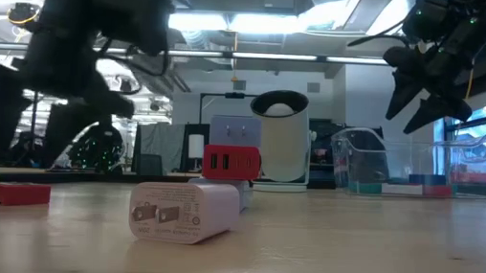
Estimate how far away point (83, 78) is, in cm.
37.0
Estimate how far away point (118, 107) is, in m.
0.32
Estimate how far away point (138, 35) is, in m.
0.33
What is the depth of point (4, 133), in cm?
33.8
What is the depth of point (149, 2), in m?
0.32
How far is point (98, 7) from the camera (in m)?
0.32
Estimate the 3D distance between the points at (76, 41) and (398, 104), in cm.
46.4
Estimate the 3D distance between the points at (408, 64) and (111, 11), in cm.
40.6
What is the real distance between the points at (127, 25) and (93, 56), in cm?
8.2
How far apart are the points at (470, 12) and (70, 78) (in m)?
0.60
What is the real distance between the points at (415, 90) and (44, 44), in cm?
50.1
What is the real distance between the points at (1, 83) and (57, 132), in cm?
8.3
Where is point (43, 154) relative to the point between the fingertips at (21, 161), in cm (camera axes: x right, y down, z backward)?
3.0, -0.8, 0.9
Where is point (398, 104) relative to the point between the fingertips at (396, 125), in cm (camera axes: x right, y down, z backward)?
-1.1, -3.3, 3.2
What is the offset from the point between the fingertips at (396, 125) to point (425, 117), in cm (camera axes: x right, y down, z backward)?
4.7, -1.5, 0.7
